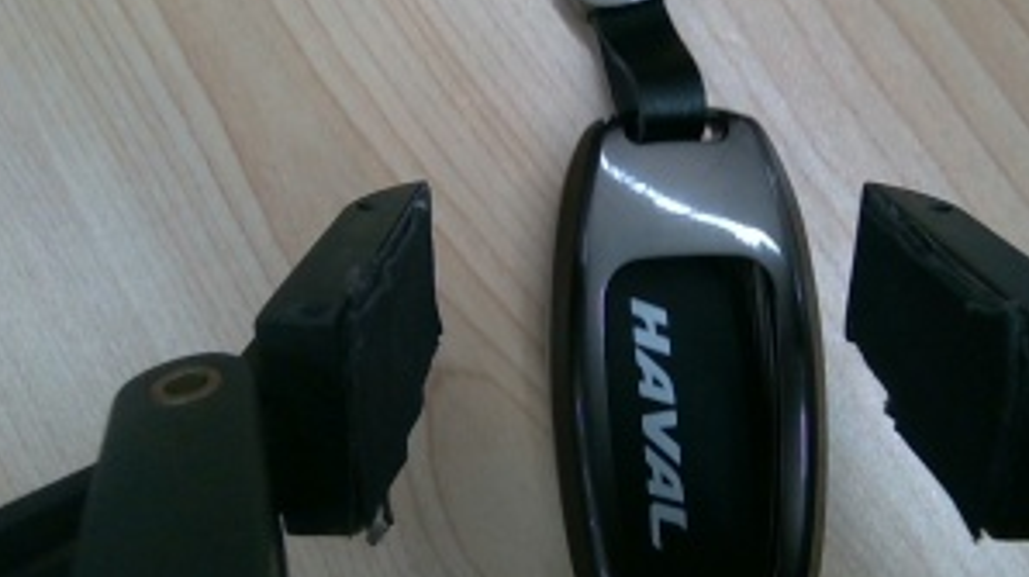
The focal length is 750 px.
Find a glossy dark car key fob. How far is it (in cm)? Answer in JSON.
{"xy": [685, 336], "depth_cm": 11.6}
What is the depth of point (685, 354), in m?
0.115
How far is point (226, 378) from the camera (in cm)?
6.5
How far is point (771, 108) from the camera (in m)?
0.134
